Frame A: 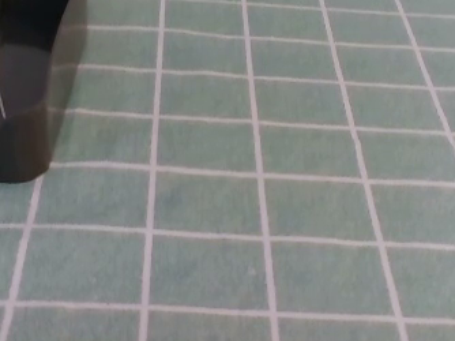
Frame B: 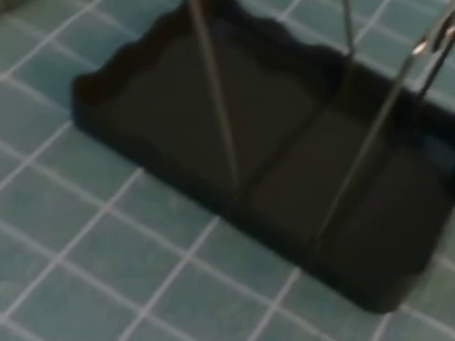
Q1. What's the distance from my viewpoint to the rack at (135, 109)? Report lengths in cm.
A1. 44.4 cm.

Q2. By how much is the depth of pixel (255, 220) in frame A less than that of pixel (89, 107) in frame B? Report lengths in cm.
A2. 8.0 cm.

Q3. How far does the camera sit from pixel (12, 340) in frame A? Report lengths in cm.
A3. 28.0 cm.

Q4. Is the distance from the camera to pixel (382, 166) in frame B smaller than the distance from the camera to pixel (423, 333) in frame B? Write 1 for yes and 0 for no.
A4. 0

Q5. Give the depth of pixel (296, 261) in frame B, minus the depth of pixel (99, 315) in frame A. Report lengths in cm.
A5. 10.1 cm.

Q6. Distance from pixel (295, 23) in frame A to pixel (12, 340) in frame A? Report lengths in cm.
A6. 25.3 cm.

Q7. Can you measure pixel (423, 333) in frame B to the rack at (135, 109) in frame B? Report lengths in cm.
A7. 18.7 cm.

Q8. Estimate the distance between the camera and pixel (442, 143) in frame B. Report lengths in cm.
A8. 46.4 cm.

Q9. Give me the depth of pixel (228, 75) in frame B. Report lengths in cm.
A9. 47.4 cm.

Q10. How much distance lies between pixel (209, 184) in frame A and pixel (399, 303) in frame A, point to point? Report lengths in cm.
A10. 9.3 cm.

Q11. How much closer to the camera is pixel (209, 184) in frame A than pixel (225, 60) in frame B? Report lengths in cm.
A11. 13.1 cm.

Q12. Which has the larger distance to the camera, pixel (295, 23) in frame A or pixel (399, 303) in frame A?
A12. Pixel (295, 23) in frame A.

